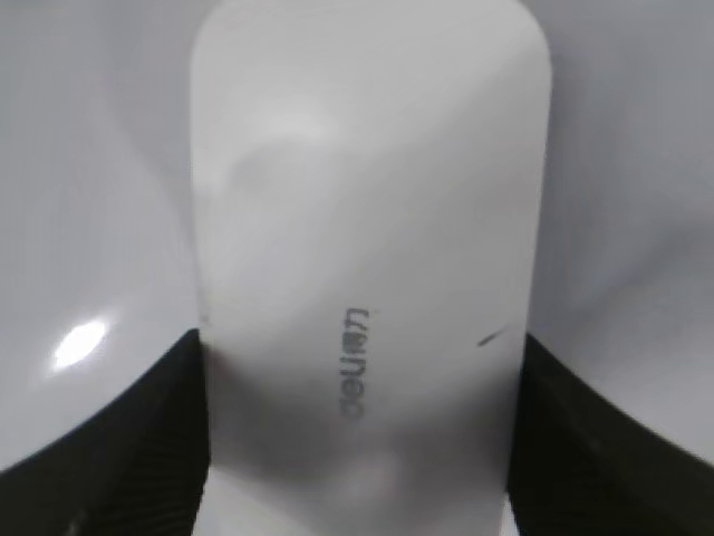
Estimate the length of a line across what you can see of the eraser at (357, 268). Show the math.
True size ≈ 5.9 cm
Edges: (200, 268), (532, 268)
Apparent size = 532 − 200 = 332 px
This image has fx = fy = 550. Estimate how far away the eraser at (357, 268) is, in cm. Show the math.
Depth = focal length × true size / apparent size = 550 × 5.9 / 332 = 9.8 cm
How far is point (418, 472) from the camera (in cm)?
10.4
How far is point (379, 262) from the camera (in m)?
0.092
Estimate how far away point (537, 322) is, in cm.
14.1
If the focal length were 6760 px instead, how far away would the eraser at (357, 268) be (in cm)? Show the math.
Depth = focal length × true size / apparent size = 6760 × 5.9 / 332 = 120.1 cm
